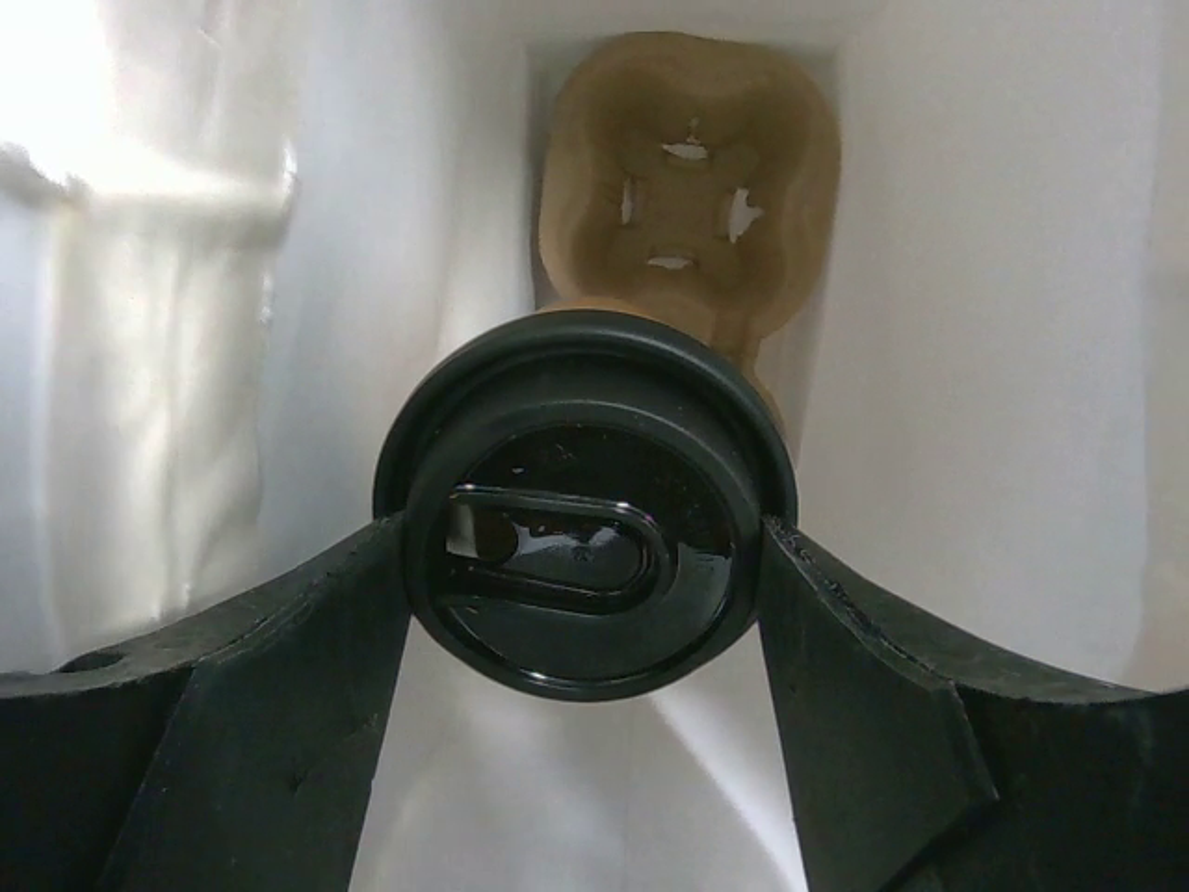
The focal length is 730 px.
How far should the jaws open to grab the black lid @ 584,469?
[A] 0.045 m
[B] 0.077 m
B

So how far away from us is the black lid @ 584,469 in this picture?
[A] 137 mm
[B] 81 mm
A

